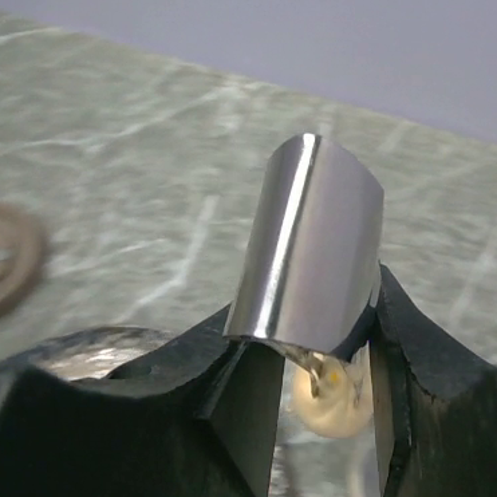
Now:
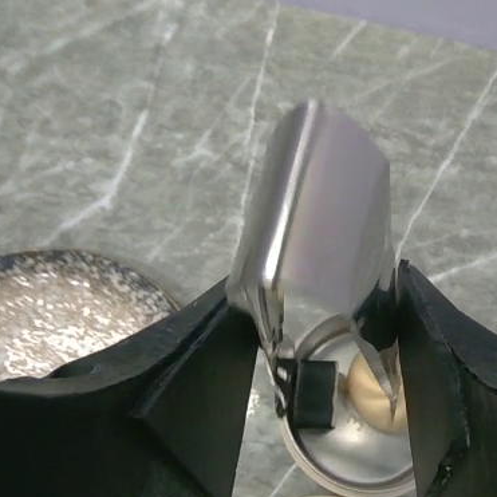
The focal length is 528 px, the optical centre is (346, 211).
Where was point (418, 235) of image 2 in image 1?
[463, 323]
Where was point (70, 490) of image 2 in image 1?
on the gripper
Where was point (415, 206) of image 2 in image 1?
[458, 295]
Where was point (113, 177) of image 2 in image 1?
[184, 257]
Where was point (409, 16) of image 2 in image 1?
[449, 119]
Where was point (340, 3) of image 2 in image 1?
[388, 104]
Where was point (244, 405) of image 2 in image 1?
on the gripper
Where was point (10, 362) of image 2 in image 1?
hidden
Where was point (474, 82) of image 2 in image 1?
out of view
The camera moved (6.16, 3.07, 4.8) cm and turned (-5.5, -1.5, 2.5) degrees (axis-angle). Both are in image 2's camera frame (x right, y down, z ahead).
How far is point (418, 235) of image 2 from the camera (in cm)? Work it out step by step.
Same point in image 1: (463, 323)
Lens distortion: small
With the camera's turn undone = (463, 323) rotated by (5.5, 1.5, -2.5) degrees = (479, 266)
Shift in x = 479 - 418 = 61 px
Pixels from centre = 479 - 346 = 133 px
Depth = (focal length · move right - pixels from centre · move ahead) / shift = (528 · 6.16 - 133 · 4.8) / 61 = (3252.48 - 638.4) / 61 = 2614.08 / 61 = 42.9 cm
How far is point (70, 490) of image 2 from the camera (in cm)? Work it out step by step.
Same point in image 1: it moves with the camera, so can't triangulate
Estimated depth ≈ 5.5 cm
